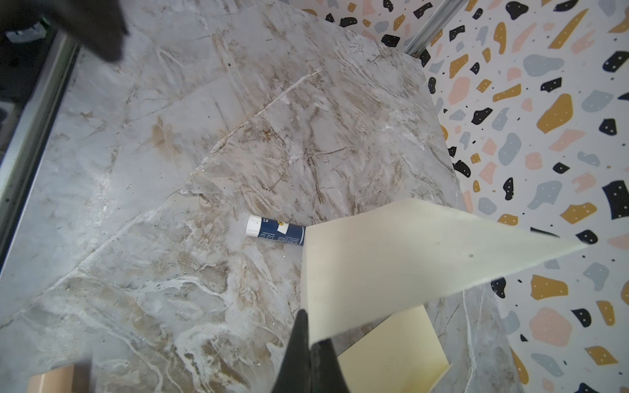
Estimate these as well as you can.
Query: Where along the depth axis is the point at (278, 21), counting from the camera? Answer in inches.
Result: 18.2 in
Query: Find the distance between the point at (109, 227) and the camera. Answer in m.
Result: 0.240 m
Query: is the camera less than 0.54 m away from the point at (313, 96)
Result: yep
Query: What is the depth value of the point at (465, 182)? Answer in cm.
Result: 53.8 cm
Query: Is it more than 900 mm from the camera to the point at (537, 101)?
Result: nope
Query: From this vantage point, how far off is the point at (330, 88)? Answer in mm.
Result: 456 mm
